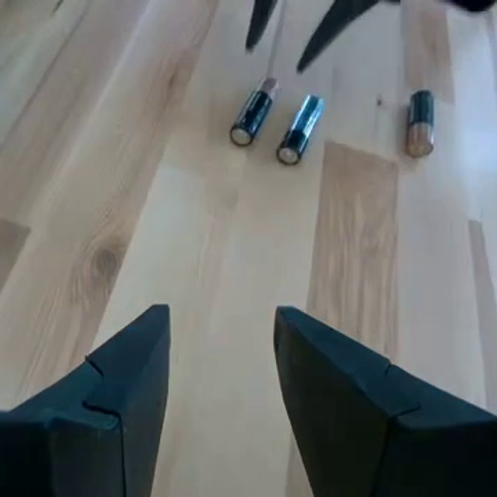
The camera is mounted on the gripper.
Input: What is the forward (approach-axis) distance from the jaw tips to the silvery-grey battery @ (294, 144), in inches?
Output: 5.9 in.
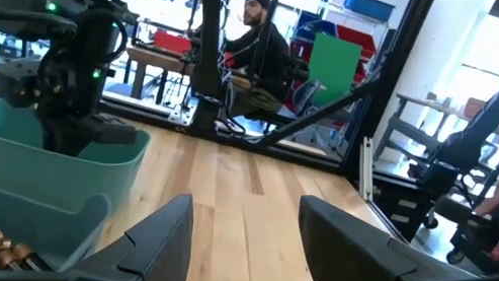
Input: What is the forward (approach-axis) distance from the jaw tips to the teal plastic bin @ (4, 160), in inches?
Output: 8.2 in.
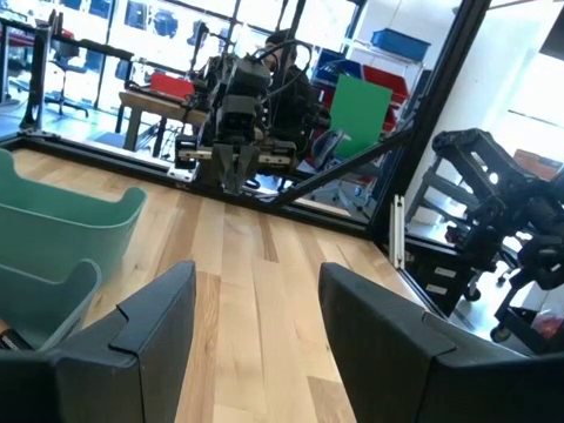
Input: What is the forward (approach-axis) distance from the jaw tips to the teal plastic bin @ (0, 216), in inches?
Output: 8.1 in.
